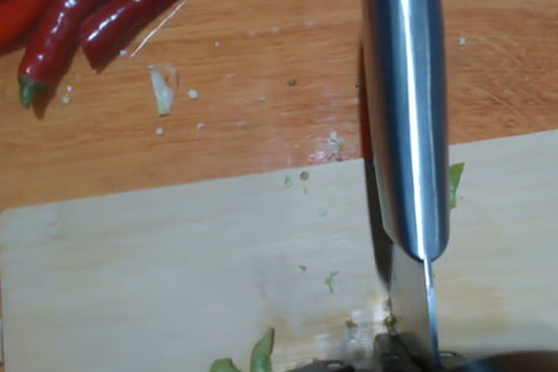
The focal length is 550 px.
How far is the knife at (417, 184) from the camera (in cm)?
16.5
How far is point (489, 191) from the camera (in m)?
0.233
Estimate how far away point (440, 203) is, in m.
0.160
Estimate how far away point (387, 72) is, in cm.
16.1
